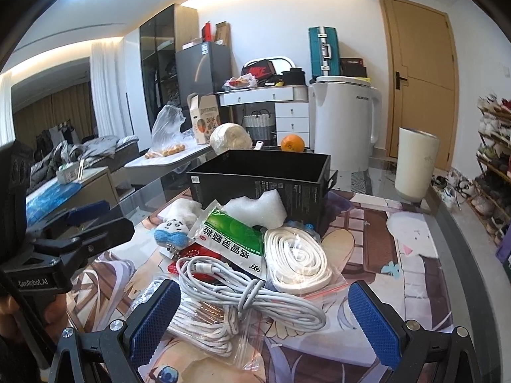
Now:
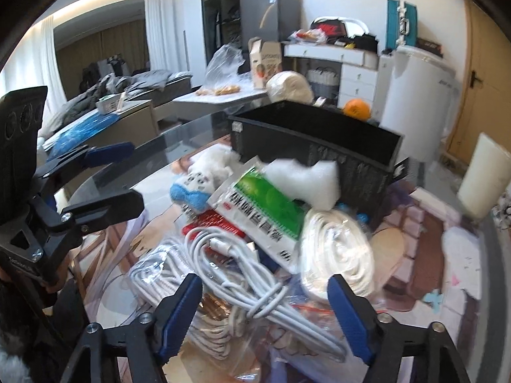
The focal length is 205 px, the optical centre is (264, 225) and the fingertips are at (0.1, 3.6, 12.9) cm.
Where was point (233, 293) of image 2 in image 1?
[222, 293]
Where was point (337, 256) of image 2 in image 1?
[296, 257]
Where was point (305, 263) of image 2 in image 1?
[271, 268]
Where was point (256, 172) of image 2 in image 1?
[218, 211]
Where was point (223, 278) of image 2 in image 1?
[212, 287]
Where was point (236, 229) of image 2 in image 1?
[212, 254]
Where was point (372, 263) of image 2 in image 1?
[325, 255]
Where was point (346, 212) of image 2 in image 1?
[295, 226]
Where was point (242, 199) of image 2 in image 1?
[213, 231]
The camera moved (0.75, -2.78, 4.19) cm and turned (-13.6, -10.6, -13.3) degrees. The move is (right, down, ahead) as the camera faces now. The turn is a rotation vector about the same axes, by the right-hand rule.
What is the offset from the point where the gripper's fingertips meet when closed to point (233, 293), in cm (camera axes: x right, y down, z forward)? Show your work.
Same point in image 1: (222, 293)
Lens distortion: small
With the camera's turn undone = (222, 293) rotated by (13.6, 10.6, 13.3) degrees = (253, 235)
Parallax in y = 235 − 293 = -58 px
Pixels from centre = 235 − 225 = 10 px
Depth = (focal length × move down − pixels from centre × move ahead) / parallax = (205 × (-2.78) − 10 × 4.19) / (-58) = (-569.9 − 41.9) / (-58) = -611.8 / (-58) = 10.5 cm
Right of the camera ≈ -1.7 cm
Down from the camera ≈ 3.7 cm
Offset = (right, down, depth) − fingertips = (-1.7, 3.7, 10.5) − (0.1, 3.6, 12.9) = (-1.8, 0.1, -2.4) cm
Would closing now pinch that exact spot? yes
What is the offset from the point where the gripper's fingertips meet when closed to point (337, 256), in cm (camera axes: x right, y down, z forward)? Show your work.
Same point in image 1: (296, 257)
Lens distortion: small
With the camera's turn undone = (296, 257) rotated by (13.6, 10.6, 13.3) degrees = (333, 220)
Parallax in y = 220 − 256 = -36 px
Pixels from centre = 220 − 225 = -5 px
Depth = (focal length × move down − pixels from centre × move ahead) / parallax = (205 × (-2.78) − (-5) × 4.19) / (-36) = (-569.9 − (-20.95)) / (-36) = -548.95 / (-36) = 15.2 cm
Right of the camera ≈ 5.7 cm
Down from the camera ≈ 2.4 cm
Offset = (right, down, depth) − fingertips = (5.7, 2.4, 15.2) − (0.1, 3.6, 12.9) = (5.6, -1.2, 2.3) cm
Would closing now pinch that exact spot? no
